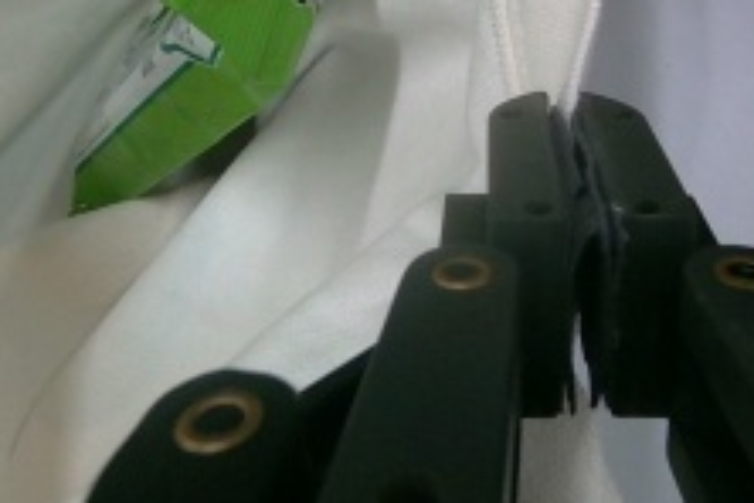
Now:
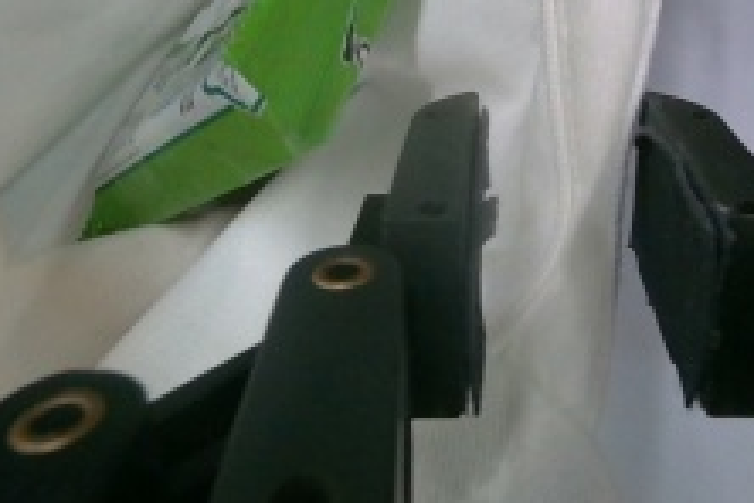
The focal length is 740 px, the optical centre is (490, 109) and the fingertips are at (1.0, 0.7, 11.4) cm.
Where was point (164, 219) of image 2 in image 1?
[144, 192]
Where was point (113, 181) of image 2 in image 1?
[91, 157]
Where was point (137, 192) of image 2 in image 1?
[114, 166]
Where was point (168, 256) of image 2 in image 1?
[149, 229]
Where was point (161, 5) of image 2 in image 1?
out of view
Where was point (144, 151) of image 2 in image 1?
[115, 121]
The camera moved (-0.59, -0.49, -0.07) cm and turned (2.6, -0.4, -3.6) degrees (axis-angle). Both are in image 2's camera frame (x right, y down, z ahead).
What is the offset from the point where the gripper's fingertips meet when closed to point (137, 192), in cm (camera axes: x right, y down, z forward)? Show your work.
Match in image 1: (114, 166)
Lens distortion: small
With the camera's turn undone = (114, 166) rotated by (-2.6, 0.4, 3.6) degrees = (115, 176)
Shift in x = 115 - 137 = -22 px
Pixels from centre = 115 - 490 = -375 px
Depth = (focal length * move right - pixels from centre * move ahead) / shift = (740 * (-0.59) - (-375) * (-0.07)) / (-22) = (-436.6 - 26.25) / (-22) = -462.85 / (-22) = 21.0 cm
Right of the camera = (x - centre x) * depth / focal length = (137 - 490) * 21.0 / 740 = -10.0 cm
Down from the camera = (y - centre y) * depth / focal length = (192 - 109) * 21.0 / 740 = 2.4 cm
Offset = (right, down, depth) - fingertips = (-10.0, 2.4, 21.0) - (1.0, 0.7, 11.4) = (-11.0, 1.7, 9.6) cm
Is that point where the fingertips would close? no
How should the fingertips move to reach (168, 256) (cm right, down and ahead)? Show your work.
Match in image 1: (149, 229)
Lens distortion: small
With the camera's turn undone = (149, 229) rotated by (-2.6, 0.4, 3.6) degrees = (145, 242)
Shift in x = 145 - 168 = -23 px
Pixels from centre = 145 - 490 = -345 px
Depth = (focal length * move right - pixels from centre * move ahead) / shift = (740 * (-0.59) - (-345) * (-0.07)) / (-23) = (-436.6 - 24.15) / (-23) = -460.75 / (-23) = 20.0 cm
Right of the camera = (x - centre x) * depth / focal length = (168 - 490) * 20.0 / 740 = -8.7 cm
Down from the camera = (y - centre y) * depth / focal length = (256 - 109) * 20.0 / 740 = 4.0 cm
Offset = (right, down, depth) - fingertips = (-8.7, 4.0, 20.0) - (1.0, 0.7, 11.4) = (-9.7, 3.3, 8.6) cm
Is that point where the fingertips would close? no
